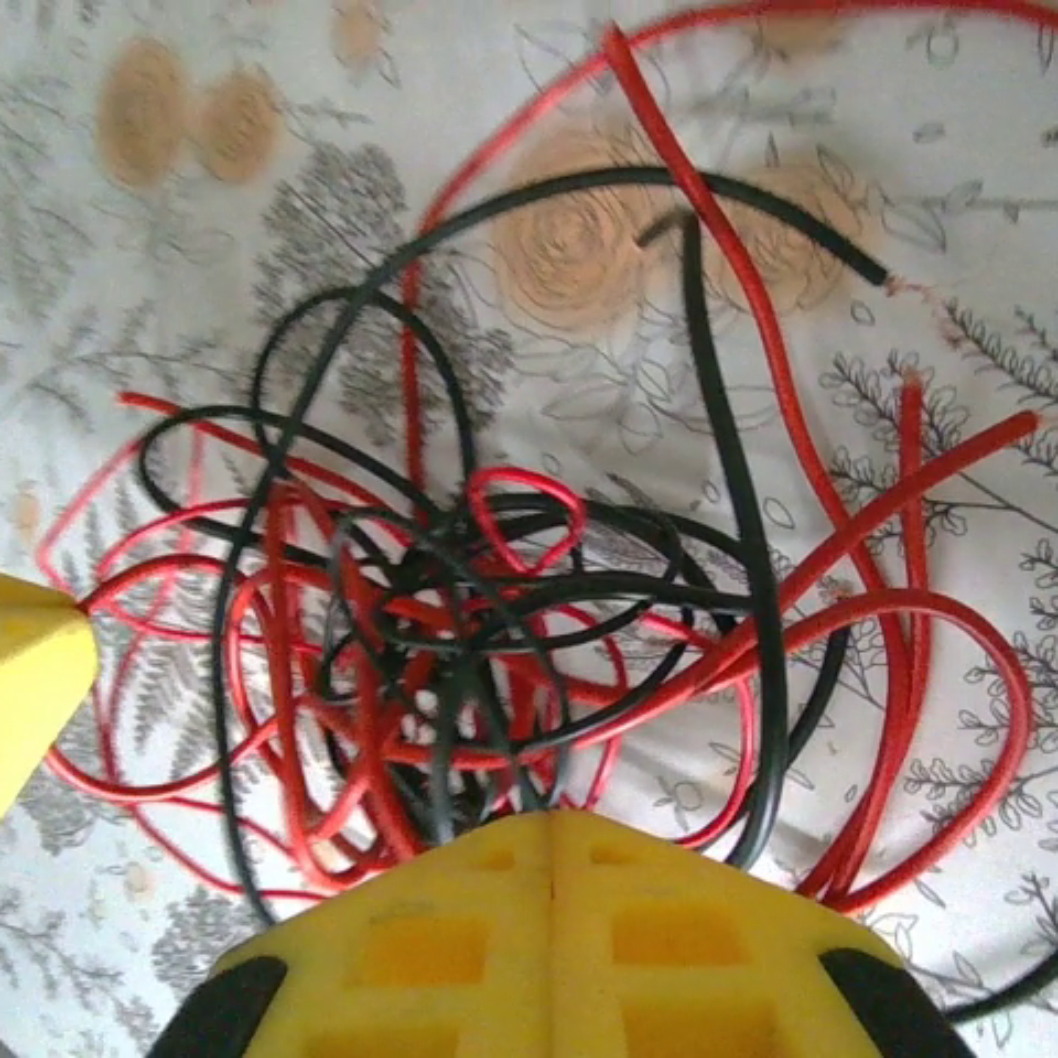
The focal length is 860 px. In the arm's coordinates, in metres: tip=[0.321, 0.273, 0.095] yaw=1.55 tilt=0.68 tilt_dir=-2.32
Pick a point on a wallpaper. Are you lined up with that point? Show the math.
Wallpaper: at (84, 192)
Where the gripper would land, going straight down: (758, 718)
Error right in the picture ≈ -0.198 m
Error up in the picture ≈ 0.137 m
Picture right, in the arm's axes = (cos(yaw), sin(yaw)) = (cos(1.55), sin(1.55)) = (0.021, 1.000)
Picture up, in the arm's axes = (-sin(yaw), cos(yaw)) = (-1.000, 0.021)
Move = error right × picture right + error up × picture up = -0.198 × (0.021, 1.000) + 0.137 × (-1.000, 0.021) = (-0.141, -0.195) m
Target = tip + move = (0.321, 0.273) + (-0.141, -0.195) = (0.180, 0.078) m
Length of the move = √((-0.141)² + (-0.195)²) = 0.241 m
Lined up (within 0.02 m)? 0.241 ≥ 0.02, so no
